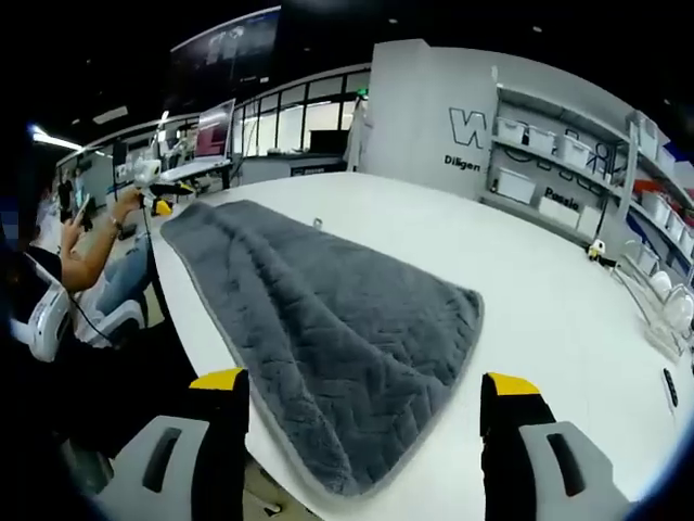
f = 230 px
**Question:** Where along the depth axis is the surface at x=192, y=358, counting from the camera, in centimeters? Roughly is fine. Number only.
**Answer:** 17

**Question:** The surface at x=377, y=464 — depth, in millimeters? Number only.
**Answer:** 114

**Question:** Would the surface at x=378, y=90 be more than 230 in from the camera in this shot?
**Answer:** nope

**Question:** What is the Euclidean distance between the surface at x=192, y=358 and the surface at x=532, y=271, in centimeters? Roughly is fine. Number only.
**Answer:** 60

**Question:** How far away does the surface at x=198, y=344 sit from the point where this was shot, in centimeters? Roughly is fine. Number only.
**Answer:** 19

